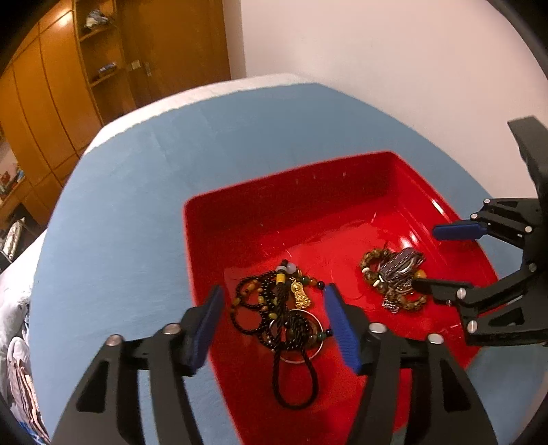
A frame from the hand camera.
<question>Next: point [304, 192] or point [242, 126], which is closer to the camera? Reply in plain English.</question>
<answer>Point [304, 192] is closer.</answer>
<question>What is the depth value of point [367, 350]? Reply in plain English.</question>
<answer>Roughly 6.5 centimeters from the viewpoint.</answer>
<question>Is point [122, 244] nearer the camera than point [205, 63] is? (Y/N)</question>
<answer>Y</answer>
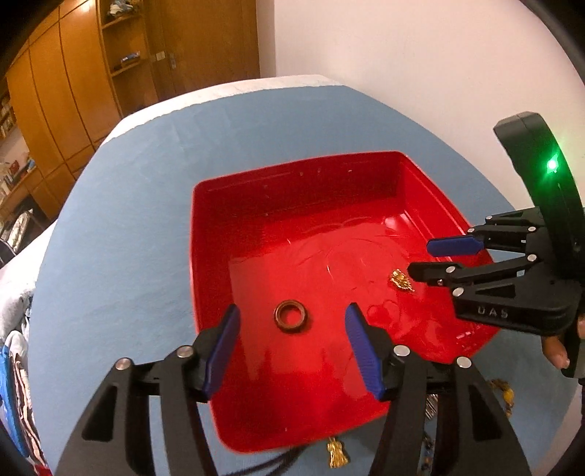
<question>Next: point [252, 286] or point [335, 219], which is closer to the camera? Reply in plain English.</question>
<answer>Point [252, 286] is closer.</answer>
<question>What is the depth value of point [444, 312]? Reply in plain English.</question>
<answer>Roughly 19.0 centimeters from the viewpoint.</answer>
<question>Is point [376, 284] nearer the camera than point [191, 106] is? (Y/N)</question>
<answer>Y</answer>
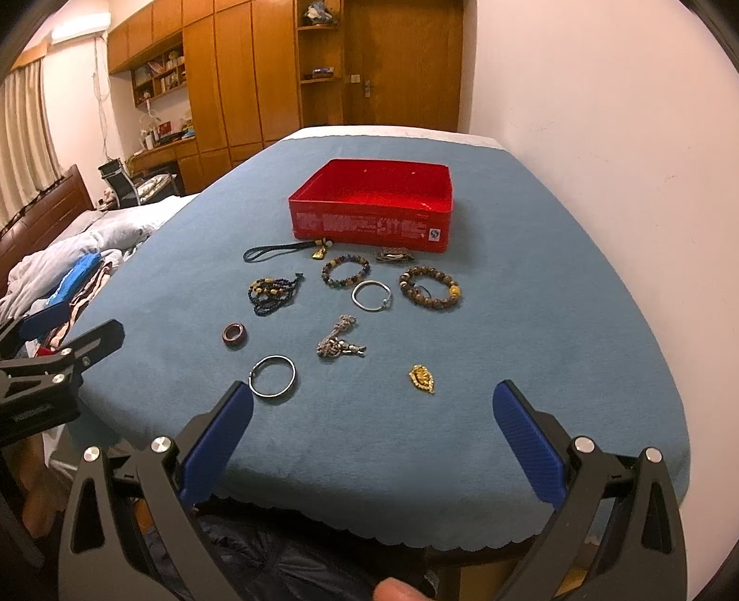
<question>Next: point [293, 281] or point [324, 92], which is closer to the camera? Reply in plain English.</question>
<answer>Point [293, 281] is closer.</answer>
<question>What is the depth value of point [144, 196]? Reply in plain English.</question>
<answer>Roughly 175.4 centimeters from the viewpoint.</answer>
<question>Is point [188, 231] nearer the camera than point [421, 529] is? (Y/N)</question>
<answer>N</answer>
